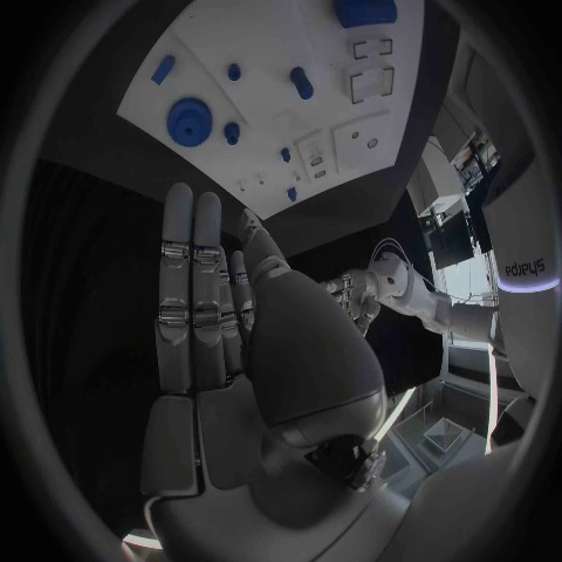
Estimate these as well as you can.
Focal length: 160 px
**need distance point (198,150) to the disc at pixel (190,121)
[1] 64 mm
[2] 182 mm
[3] 306 mm
[4] 108 mm**
[1]

**How far away does the disc at pixel (190,121) sit from the point where this was shot?
[1] 75 mm
[2] 264 mm
[3] 40 mm
[4] 141 mm**
[4]

**How far apart, point to point, are point (341,155) and point (389,342)?
[1] 1270 mm
[2] 2212 mm**
[1]

**Measure how much further back point (389,342) is relative to point (341,155).
[1] 253 mm
[2] 144 mm
[3] 448 mm
[4] 790 mm**
[4]

**Need the farther of point (198,150) and point (193,179) from the camera.
[1] point (198,150)
[2] point (193,179)**
[2]

**Am I right that point (313,171) is closer to the camera than point (320,136), or not?
[1] Yes
[2] No**
[2]

